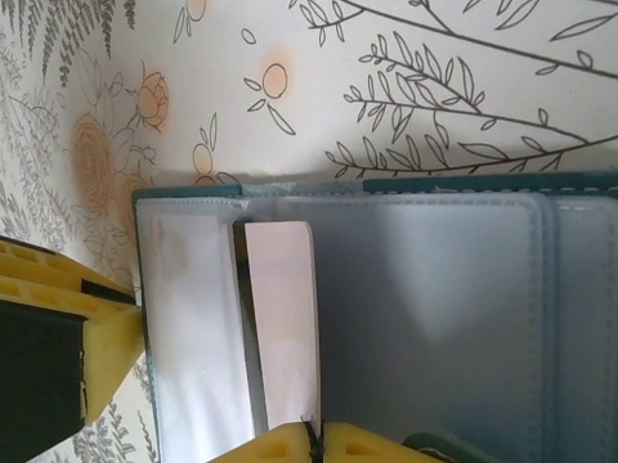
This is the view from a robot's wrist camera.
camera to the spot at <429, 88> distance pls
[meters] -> Depth: 0.092 m.
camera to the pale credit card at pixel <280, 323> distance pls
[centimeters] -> 10.2 cm.
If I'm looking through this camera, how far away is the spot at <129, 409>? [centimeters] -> About 20.7 cm.
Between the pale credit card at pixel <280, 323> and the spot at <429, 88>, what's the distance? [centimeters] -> That's roughly 5.4 cm.
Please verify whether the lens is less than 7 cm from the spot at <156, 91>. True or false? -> false
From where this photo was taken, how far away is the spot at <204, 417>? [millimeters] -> About 142 mm from the camera.
